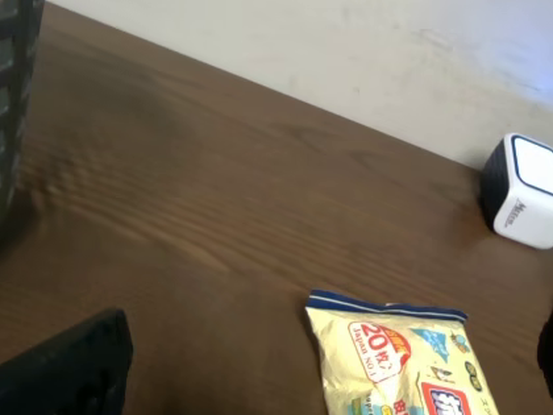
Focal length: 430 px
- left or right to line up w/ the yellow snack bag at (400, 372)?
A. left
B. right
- B. right
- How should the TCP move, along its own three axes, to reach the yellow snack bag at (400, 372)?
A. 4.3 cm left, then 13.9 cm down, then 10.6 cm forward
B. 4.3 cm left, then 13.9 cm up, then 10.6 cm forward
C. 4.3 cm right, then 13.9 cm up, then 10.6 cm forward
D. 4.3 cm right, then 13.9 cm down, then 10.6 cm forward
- D. 4.3 cm right, then 13.9 cm down, then 10.6 cm forward
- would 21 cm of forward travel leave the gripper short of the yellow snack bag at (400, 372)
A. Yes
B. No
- B. No
